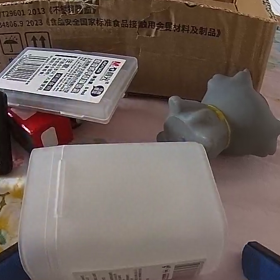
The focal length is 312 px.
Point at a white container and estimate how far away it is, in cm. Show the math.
Position in the image: (120, 210)
Edge pixels: (19, 219), (223, 207)
Apparent size = sqrt((223 - 19)**2 + (219 - 207)**2) = 204 px
True size ~ 8.2 cm
Distance from the camera = focal length * true size / apparent size = 312 * 8.2 / 204 = 12.5 cm
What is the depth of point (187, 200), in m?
0.124
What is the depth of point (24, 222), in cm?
11.4
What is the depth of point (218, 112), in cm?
16.5
